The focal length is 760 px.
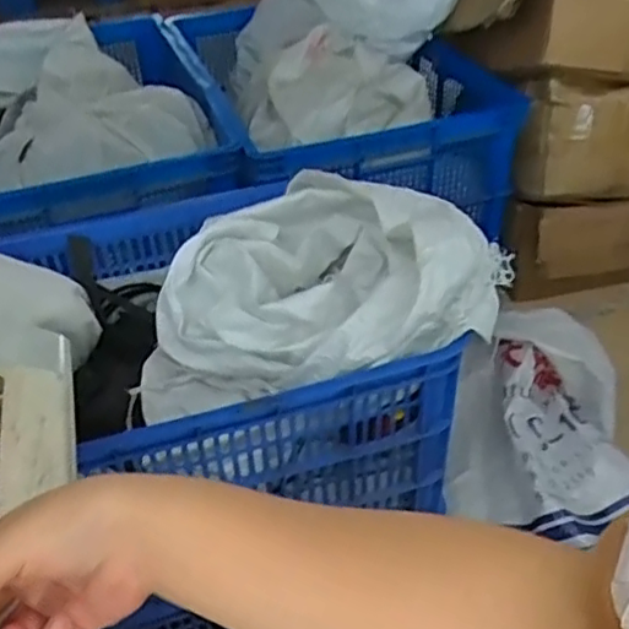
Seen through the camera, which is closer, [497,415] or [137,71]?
[497,415]

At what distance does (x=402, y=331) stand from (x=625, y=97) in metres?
0.97

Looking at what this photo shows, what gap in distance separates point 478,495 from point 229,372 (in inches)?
18.90

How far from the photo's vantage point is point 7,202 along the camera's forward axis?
1.21 meters

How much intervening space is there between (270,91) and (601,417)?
81.5 centimetres

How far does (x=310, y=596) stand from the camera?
1.078 feet

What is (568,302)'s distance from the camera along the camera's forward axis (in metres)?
1.61

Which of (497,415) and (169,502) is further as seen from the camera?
(497,415)

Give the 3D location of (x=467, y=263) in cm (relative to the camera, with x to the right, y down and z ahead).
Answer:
(15.3, -5.1, 76.3)

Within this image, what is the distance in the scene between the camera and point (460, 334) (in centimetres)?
74.9

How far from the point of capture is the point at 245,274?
783 mm

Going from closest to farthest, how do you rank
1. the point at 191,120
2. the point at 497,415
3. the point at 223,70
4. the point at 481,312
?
the point at 481,312 < the point at 497,415 < the point at 191,120 < the point at 223,70

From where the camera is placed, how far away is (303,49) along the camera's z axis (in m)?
1.38

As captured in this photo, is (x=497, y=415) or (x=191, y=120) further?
(x=191, y=120)

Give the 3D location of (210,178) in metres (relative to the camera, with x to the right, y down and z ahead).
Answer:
(-0.180, -0.234, 1.305)

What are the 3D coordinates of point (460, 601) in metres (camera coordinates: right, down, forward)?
(0.060, 0.119, 0.314)

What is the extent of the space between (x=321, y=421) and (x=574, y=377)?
515mm

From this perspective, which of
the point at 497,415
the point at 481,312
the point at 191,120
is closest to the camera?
the point at 481,312

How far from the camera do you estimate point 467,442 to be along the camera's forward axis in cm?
114.8

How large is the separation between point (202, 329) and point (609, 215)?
1083 mm

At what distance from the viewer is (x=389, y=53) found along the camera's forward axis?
5.118 ft

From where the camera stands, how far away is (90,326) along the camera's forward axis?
0.85m

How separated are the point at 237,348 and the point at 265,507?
421mm
